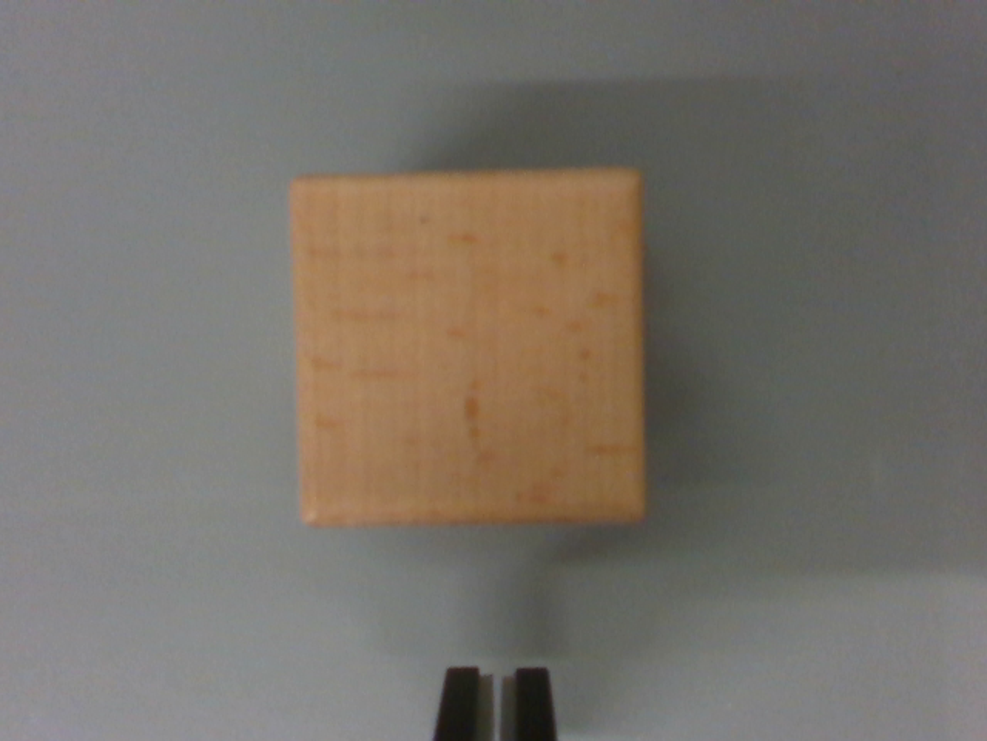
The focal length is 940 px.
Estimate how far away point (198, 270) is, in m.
0.160
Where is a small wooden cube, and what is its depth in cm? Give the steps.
Location: (471, 369)
Endpoints: (465, 173), (472, 522)
Span in pixels = √((472 − 465)² + (522 − 173)²) = 349 px
Actual span ≈ 4.4 cm
Distance = focal length × actual span / span in pixels = 940 × 4.4 / 349 = 11.9 cm
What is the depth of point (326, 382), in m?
0.118
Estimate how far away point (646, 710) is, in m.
0.162
